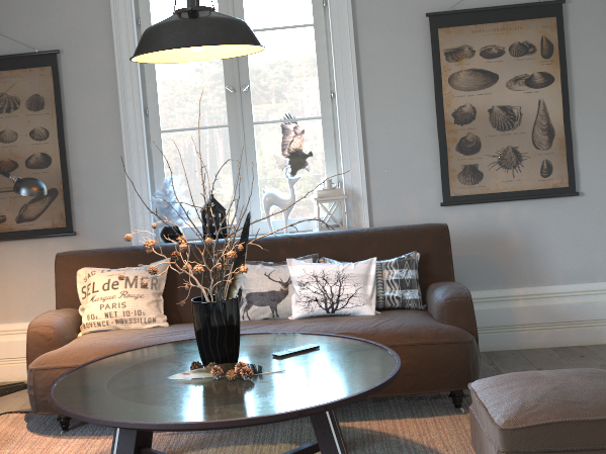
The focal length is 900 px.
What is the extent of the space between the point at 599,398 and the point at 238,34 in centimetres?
167

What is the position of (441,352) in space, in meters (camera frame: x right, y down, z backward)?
(0.62, 0.56, -4.14)

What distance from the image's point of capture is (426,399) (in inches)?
177

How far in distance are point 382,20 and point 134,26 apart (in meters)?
1.49

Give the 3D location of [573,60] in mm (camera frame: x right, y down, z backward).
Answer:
(1562, -973, -5320)

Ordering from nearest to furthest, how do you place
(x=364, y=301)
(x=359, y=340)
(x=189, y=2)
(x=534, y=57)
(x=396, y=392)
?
1. (x=189, y=2)
2. (x=359, y=340)
3. (x=396, y=392)
4. (x=364, y=301)
5. (x=534, y=57)

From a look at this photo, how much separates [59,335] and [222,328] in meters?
1.41

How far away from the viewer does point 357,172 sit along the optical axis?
5.36 meters

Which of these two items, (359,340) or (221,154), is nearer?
(359,340)

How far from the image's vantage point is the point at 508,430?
9.34ft

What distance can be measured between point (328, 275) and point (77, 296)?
4.55ft

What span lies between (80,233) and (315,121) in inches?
62.6

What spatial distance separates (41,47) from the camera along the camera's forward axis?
5.33 meters

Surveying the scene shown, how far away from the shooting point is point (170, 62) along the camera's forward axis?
136 inches

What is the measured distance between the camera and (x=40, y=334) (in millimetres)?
4312

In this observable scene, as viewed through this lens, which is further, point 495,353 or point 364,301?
point 495,353

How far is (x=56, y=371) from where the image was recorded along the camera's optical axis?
4.17 m

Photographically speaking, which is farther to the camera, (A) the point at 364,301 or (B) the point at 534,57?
(B) the point at 534,57

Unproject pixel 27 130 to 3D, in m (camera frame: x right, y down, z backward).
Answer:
(-1.68, -0.58, -5.34)

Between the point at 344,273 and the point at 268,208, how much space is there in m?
0.89

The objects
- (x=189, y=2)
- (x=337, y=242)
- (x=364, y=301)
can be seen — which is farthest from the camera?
(x=337, y=242)

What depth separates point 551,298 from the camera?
542cm

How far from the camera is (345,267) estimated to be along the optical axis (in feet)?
14.9
